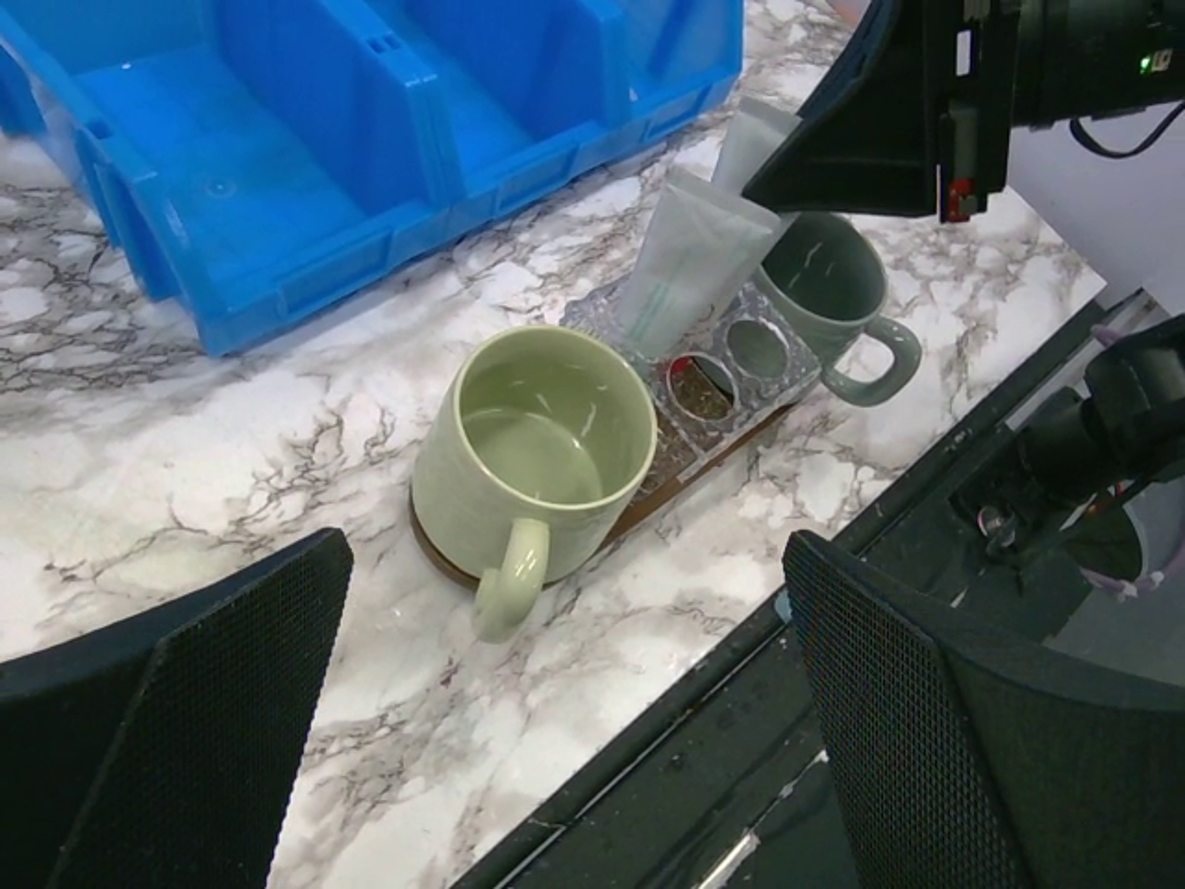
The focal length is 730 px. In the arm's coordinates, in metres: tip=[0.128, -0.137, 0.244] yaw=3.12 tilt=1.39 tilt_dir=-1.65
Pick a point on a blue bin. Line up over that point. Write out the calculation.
Blue bin: at (269, 149)
Going straight down, the gripper lands at: (434, 721)
Gap right in the picture ≈ -0.142 m
Gap up in the picture ≈ 0.338 m
Picture right, in the arm's axes = (cos(yaw), sin(yaw)) = (cos(3.12), sin(3.12)) = (-1.000, 0.022)
Picture up, in the arm's axes = (-sin(yaw), cos(yaw)) = (-0.022, -1.000)
Move = gap right × picture right + gap up × picture up = -0.142 × (-1.000, 0.022) + 0.338 × (-0.022, -1.000) = (0.135, -0.341) m
New position = tip + move = (0.128, -0.137) + (0.135, -0.341) = (0.263, -0.478) m
Length of the move = √(0.135² + (-0.341)²) = 0.367 m
Lined up before moving (within 0.02 m)? 0.367 ≥ 0.02, so no
